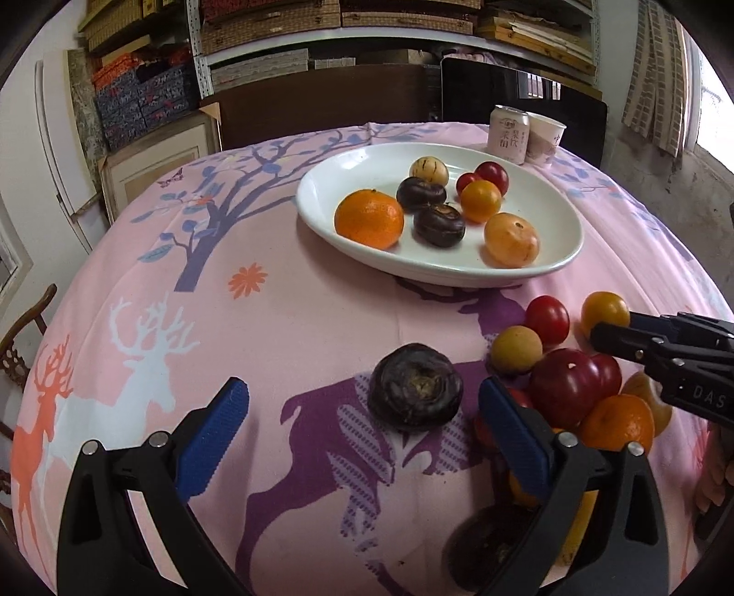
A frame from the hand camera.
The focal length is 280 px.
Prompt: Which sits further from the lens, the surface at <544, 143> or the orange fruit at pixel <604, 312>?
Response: the surface at <544, 143>

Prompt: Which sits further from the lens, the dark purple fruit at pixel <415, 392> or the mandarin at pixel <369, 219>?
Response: the mandarin

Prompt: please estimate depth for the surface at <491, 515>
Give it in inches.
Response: 3.5 in

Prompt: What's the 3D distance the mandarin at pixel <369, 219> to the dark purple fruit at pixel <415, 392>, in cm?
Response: 11.0 cm

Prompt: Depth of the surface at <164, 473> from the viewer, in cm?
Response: 4.9 cm

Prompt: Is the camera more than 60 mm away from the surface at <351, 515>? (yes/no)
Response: yes

